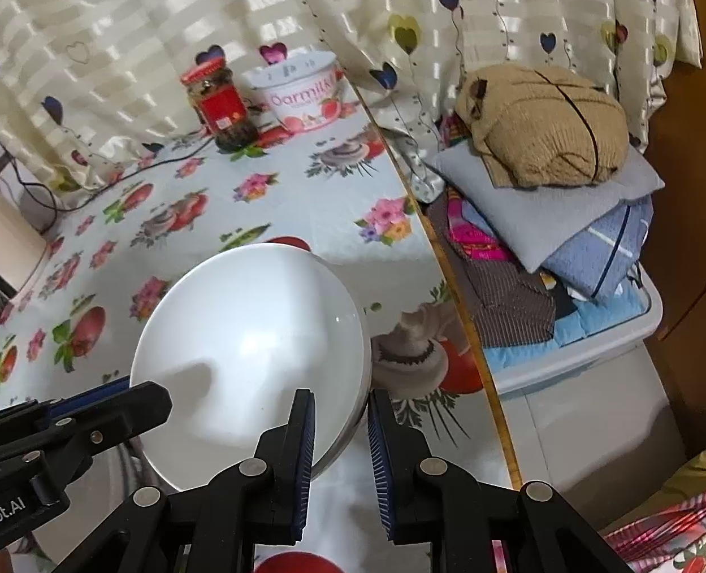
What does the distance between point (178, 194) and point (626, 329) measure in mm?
760

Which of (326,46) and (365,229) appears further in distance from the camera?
(326,46)

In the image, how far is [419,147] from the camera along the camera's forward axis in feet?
1.89

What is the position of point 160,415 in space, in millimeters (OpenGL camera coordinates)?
(-79, -52, -120)

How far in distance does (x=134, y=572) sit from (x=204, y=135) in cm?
62.9

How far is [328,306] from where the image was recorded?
15.0 centimetres

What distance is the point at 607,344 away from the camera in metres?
0.48

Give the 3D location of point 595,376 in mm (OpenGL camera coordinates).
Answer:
(643, -223, -733)

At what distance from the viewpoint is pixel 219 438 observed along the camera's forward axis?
146 mm

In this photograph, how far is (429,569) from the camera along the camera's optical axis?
0.445ft

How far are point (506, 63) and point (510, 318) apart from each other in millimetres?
479

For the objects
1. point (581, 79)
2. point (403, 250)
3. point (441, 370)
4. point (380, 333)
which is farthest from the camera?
point (581, 79)

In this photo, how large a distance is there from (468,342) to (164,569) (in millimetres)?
192

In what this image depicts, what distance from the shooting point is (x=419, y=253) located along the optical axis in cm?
25.5

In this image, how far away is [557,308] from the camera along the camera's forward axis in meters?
0.51

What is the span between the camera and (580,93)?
0.40 meters

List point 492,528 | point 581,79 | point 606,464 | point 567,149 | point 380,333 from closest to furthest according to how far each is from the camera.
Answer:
point 492,528 → point 380,333 → point 567,149 → point 581,79 → point 606,464

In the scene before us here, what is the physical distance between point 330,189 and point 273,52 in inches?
13.41

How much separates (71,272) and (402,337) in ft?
1.62

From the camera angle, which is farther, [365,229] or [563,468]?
[563,468]

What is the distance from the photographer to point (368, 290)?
25.2 centimetres

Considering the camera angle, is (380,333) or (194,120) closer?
(380,333)

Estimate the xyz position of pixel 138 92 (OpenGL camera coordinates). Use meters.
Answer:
(-0.357, 0.338, -0.441)
